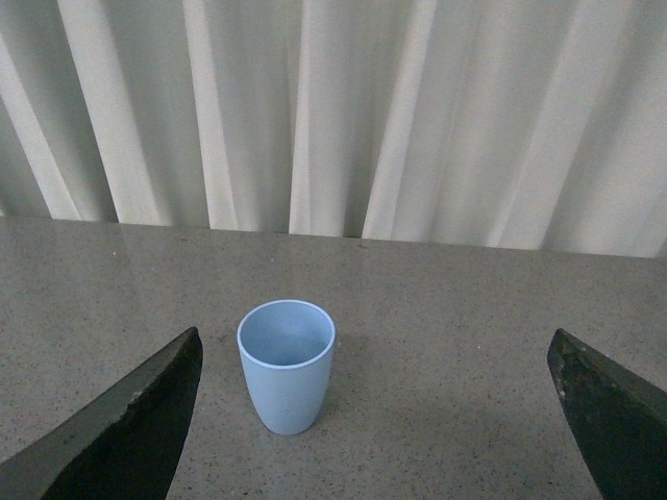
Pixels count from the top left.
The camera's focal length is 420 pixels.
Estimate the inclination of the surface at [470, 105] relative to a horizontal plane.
88°
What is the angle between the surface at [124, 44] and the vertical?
1°
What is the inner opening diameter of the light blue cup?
8 cm
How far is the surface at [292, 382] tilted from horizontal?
82°
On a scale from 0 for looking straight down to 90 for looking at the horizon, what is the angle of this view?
59°
